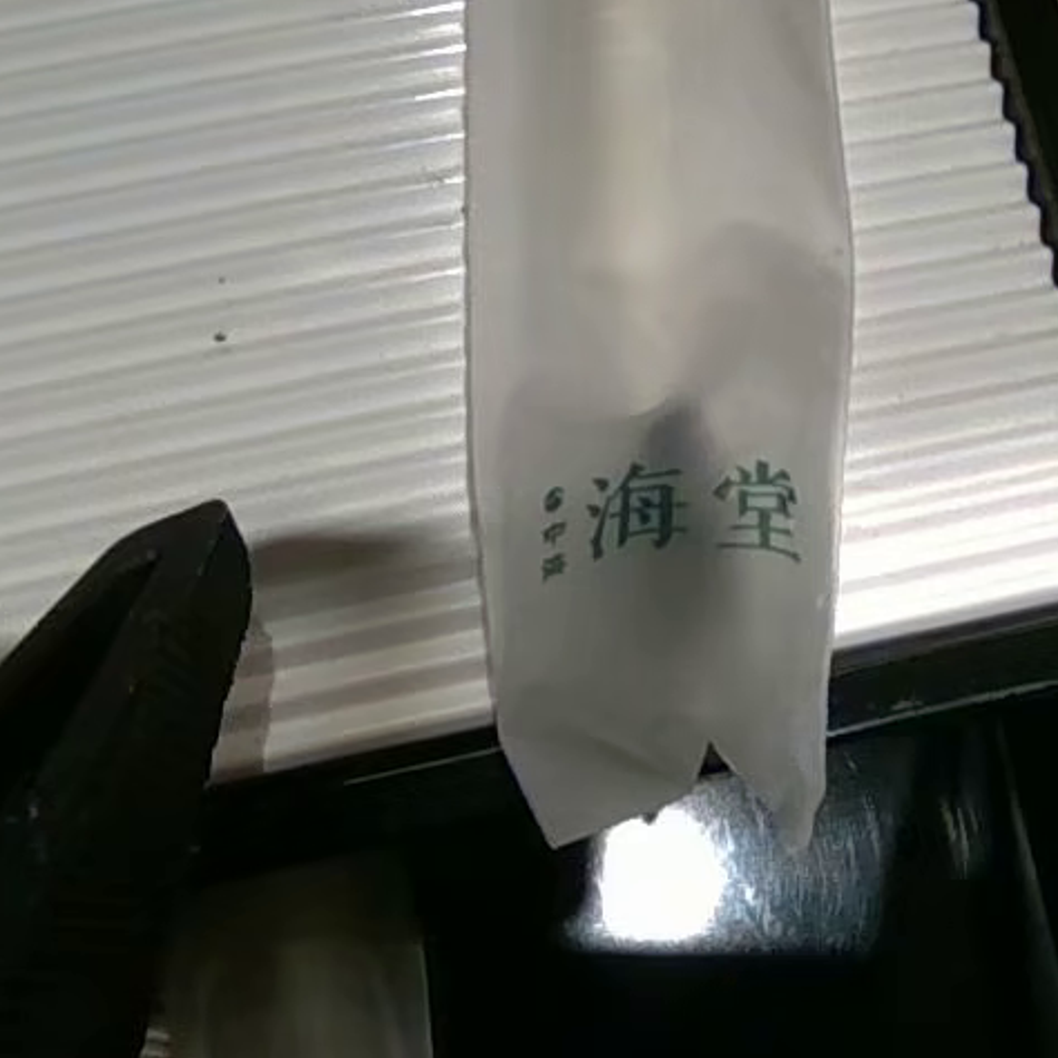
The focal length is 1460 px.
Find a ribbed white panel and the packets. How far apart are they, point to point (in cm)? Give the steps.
Ribbed white panel: at (94, 143), depth ≈ 15.2 cm
Packets: at (650, 324), depth ≈ 13.7 cm
Offset in the image plane ≈ 6.2 cm
Depth offset = 15.2 − 13.7 = 1.5 cm
Distance = √(offset in the image plane² + depth offset²) = √(6.2² + 1.5²) = 6.4 cm
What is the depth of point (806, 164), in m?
0.151
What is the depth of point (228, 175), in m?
0.152
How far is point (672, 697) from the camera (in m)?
0.122
